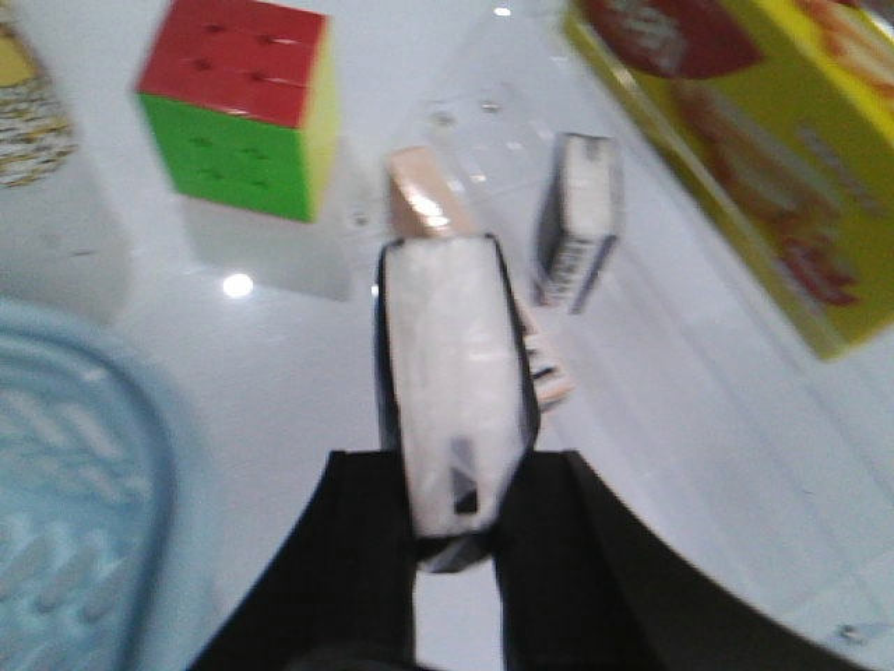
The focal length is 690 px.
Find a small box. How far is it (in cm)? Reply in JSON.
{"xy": [238, 83], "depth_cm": 37.0}
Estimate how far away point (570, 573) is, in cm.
8.3
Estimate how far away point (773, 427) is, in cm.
43.2
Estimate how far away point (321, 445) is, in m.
0.385
